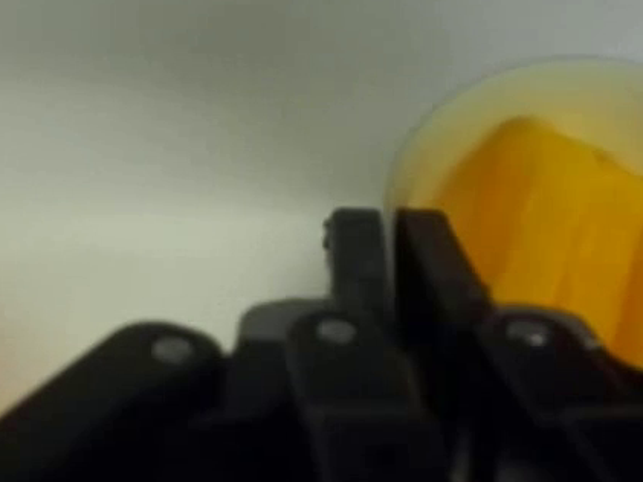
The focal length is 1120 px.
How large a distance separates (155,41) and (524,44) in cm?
8.3

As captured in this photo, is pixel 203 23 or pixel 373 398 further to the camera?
pixel 203 23

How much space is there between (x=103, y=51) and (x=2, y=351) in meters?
0.068

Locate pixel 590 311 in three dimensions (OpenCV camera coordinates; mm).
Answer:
(40, 10, 180)

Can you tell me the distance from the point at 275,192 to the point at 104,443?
0.470 ft

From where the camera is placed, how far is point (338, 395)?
0.116 m

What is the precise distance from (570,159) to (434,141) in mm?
21

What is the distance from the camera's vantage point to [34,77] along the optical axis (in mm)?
224

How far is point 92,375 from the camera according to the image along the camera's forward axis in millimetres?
118

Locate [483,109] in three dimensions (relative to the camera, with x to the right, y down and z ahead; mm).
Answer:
(26, -22, 187)

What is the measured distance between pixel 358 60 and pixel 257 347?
0.398 feet

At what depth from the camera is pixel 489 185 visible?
0.184m

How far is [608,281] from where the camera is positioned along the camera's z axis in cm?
18.4

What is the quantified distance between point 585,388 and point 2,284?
14.7 centimetres

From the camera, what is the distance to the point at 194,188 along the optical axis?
24.1 cm

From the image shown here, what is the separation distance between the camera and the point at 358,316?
5.27 inches

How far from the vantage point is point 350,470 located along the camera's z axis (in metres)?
0.099

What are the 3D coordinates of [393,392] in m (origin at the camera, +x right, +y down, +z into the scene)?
(0.007, 0.015, 0.117)

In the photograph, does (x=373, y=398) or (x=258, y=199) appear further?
(x=258, y=199)

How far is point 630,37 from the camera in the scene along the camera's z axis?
0.856 feet
